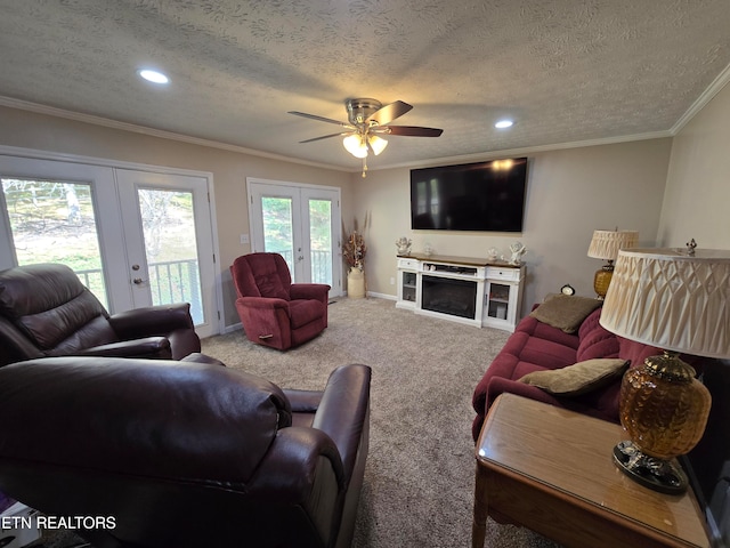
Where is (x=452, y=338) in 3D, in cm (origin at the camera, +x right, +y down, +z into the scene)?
(108, 80, 362)

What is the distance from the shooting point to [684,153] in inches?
102

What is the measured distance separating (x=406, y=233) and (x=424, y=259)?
0.82 meters

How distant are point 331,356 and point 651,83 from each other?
337 cm

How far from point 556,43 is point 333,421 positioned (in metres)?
2.14

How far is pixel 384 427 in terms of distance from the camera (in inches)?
81.8

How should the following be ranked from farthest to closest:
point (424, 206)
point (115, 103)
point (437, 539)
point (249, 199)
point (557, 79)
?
1. point (424, 206)
2. point (249, 199)
3. point (115, 103)
4. point (557, 79)
5. point (437, 539)

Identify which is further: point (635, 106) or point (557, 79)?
point (635, 106)

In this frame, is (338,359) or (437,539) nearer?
(437,539)

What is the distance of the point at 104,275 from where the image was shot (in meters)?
2.83

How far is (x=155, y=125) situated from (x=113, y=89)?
0.84 meters

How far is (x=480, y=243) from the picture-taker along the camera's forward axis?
4.40 meters

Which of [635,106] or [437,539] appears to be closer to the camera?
[437,539]

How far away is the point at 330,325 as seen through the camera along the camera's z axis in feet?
13.3

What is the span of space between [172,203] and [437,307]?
12.2ft

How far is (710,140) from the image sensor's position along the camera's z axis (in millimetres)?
2035

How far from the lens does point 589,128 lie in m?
2.96

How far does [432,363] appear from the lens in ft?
9.82

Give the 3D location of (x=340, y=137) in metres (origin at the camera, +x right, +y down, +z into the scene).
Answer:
(-0.28, -1.53, 3.28)

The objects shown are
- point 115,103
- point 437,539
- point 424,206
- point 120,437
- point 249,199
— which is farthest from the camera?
point 424,206

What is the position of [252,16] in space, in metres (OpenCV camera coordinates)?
(-0.51, -1.16, 1.32)

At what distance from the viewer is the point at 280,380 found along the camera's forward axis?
266 cm

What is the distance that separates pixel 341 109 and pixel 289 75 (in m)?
0.62
